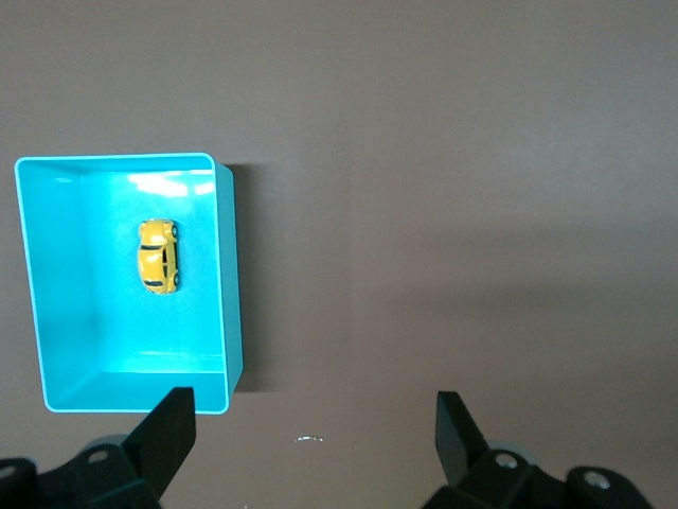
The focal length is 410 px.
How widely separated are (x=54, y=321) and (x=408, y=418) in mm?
512

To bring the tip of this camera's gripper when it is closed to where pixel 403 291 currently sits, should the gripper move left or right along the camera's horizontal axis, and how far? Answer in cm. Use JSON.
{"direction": "right", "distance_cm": 9.7}

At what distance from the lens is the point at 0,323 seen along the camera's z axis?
2.025 ft

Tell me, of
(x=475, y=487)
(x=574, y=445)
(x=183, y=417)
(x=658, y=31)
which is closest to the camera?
(x=475, y=487)

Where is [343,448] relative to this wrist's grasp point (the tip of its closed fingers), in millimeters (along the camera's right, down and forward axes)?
(12, 227, 462)

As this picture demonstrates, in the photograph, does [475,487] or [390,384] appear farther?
[390,384]

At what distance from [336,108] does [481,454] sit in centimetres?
51.3

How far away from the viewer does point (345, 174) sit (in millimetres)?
567

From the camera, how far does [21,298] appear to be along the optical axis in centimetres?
61.1

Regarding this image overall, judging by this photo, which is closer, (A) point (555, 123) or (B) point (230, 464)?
(A) point (555, 123)

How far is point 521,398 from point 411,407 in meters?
0.163

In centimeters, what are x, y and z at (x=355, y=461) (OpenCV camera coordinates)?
(2.0, 31.2, 63.0)

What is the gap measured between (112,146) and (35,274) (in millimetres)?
197

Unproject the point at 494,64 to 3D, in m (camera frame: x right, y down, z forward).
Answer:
(0.201, -0.258, 0.540)

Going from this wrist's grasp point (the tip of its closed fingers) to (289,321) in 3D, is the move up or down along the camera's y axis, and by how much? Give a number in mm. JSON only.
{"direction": "down", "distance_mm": 29}

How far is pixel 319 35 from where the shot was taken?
54.2 centimetres

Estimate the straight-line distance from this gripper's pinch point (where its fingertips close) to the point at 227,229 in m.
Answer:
0.409

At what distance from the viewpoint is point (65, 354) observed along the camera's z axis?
0.555 meters

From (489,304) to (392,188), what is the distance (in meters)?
0.217

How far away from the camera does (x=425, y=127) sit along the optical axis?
21.84 inches

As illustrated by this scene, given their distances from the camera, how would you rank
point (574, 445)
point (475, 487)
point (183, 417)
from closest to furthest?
point (475, 487) < point (183, 417) < point (574, 445)

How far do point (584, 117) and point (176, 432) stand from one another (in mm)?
611

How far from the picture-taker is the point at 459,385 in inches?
23.84

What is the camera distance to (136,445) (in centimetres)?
11.4

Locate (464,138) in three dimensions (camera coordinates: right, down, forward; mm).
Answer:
(166, -163, 555)

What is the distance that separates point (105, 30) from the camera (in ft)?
1.806

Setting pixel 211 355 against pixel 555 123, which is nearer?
pixel 555 123
